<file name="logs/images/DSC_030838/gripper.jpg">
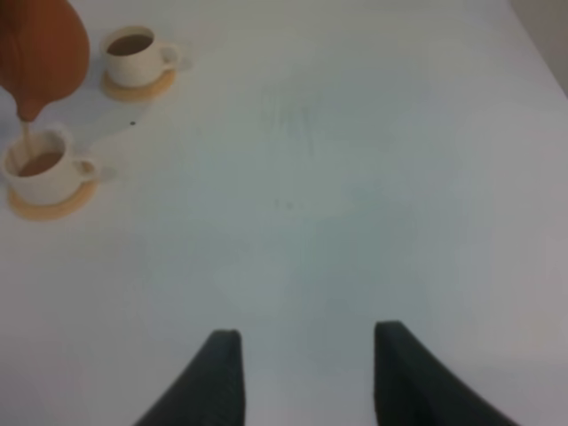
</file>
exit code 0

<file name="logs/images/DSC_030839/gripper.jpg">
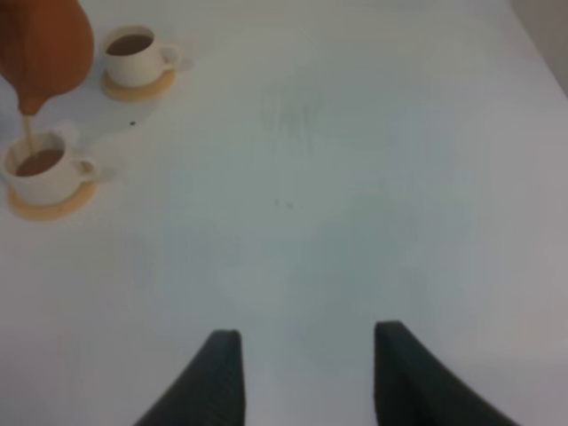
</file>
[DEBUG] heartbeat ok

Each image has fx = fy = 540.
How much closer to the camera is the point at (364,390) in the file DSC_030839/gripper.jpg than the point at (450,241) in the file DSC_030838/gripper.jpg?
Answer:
6.3 cm.
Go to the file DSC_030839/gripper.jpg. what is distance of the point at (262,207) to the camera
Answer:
41.6 cm.
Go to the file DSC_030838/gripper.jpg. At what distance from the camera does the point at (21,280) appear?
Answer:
38.2 cm.
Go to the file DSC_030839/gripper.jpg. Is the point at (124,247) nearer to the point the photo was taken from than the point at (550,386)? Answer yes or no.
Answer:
No.
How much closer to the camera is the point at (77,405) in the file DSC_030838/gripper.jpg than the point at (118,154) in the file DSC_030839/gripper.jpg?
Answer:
36.4 cm.
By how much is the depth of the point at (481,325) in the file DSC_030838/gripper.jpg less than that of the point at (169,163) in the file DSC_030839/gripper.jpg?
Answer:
9.3 cm.
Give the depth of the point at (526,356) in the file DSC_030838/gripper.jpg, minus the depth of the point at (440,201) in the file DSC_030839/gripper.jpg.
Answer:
-31.8 cm.
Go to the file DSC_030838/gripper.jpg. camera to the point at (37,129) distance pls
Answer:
47.2 cm.
